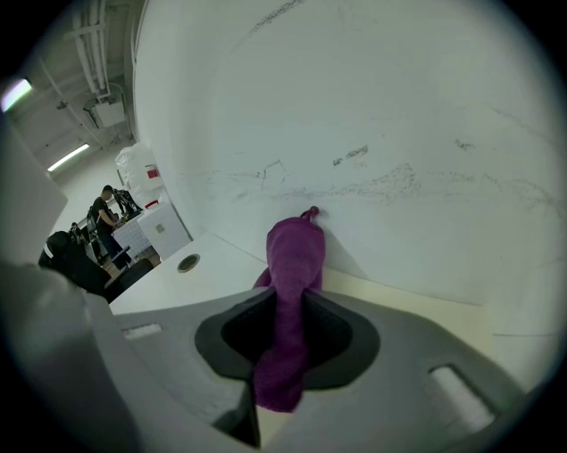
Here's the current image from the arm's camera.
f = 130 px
estimated depth of the purple cloth seen at x=296, y=264 ... 106 mm
point x=301, y=107 distance from lens ... 76 mm
farther one between point x=356, y=248 and point x=321, y=298 ... point x=356, y=248
